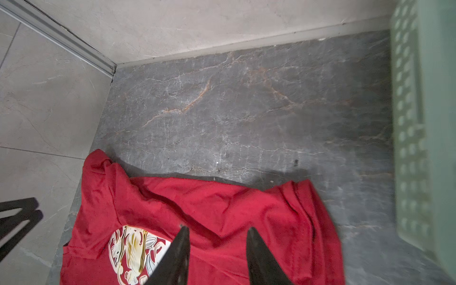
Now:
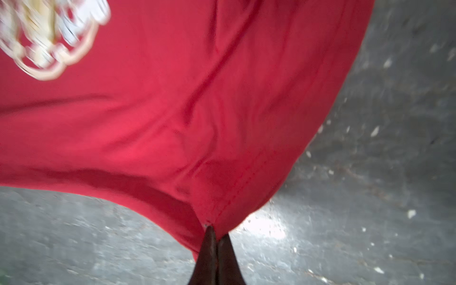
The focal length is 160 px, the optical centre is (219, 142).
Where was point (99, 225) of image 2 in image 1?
out of view
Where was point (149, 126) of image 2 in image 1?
out of view
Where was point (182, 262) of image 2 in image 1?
out of view
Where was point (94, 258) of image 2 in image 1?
out of view
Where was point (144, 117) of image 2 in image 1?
out of view
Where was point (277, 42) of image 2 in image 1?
out of view
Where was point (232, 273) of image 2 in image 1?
on the gripper
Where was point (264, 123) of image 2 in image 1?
out of view
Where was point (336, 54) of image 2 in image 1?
out of view
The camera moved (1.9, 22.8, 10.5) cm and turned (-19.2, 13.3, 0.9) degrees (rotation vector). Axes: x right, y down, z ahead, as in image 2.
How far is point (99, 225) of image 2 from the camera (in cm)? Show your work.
In image 1: out of view, so can't triangulate
Depth by eye ~ 18.1 cm
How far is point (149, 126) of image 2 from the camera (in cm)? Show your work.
In image 1: out of view, so can't triangulate
Depth by eye ~ 14.9 cm
